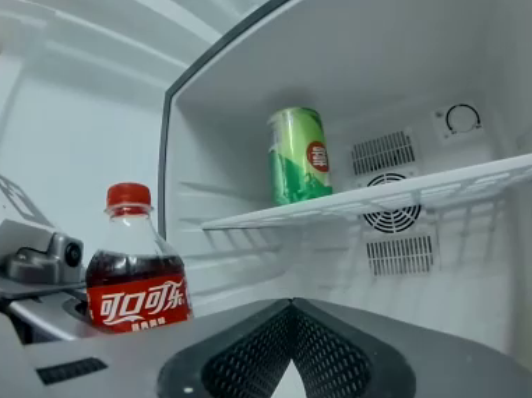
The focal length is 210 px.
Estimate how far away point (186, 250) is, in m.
0.204
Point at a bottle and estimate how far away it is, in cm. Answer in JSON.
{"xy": [136, 286], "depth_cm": 8.5}
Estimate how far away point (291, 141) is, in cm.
20.5
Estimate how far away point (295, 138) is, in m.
0.205
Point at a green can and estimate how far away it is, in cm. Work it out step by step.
Pixel: (300, 155)
Edge pixels: (271, 157), (326, 151)
Size in the image = √((326 − 271)² + (157 − 151)²) = 55 px
Physical size ≈ 5.7 cm
Depth = focal length × physical size / size in the image = 210 × 5.7 / 55 = 21.8 cm
